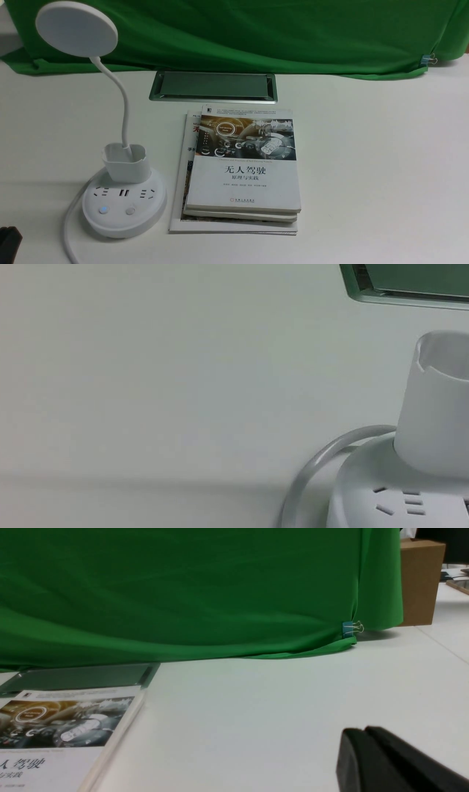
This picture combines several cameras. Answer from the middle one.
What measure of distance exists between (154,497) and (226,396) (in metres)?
0.095

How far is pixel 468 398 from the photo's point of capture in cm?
28.3

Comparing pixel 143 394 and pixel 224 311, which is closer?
pixel 143 394

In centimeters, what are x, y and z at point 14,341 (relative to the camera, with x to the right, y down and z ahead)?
(-14.5, -3.6, 44.6)

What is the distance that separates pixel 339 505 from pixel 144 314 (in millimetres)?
244

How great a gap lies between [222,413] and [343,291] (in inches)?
7.83

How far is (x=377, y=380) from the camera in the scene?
431 mm

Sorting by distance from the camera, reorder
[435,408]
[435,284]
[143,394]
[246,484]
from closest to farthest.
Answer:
[435,408], [246,484], [143,394], [435,284]

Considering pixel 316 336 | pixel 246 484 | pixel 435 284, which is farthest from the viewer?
pixel 435 284

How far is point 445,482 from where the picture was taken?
1.009 feet

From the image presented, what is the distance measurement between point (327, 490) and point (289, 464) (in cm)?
2.8

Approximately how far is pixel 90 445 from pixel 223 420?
76 mm

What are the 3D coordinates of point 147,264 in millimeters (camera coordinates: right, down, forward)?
(-73, -111, 555)

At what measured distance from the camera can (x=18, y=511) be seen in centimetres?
32.4

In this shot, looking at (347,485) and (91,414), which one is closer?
(347,485)

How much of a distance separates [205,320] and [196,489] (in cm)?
17.6

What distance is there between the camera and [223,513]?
1.073 ft

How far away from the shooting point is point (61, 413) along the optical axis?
385mm

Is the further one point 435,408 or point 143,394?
point 143,394

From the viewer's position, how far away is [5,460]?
35.1 cm

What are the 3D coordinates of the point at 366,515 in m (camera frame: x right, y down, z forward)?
(0.059, 0.053, 0.289)

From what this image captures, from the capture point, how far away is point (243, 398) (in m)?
0.406

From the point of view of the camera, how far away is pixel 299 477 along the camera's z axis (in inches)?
13.71
